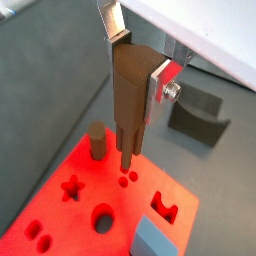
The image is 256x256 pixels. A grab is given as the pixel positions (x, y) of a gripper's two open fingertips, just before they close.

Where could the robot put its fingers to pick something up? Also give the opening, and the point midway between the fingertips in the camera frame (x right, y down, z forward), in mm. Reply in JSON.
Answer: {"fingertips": [[84, 147], [112, 140]], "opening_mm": 53, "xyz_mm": [-49, 20, 290]}

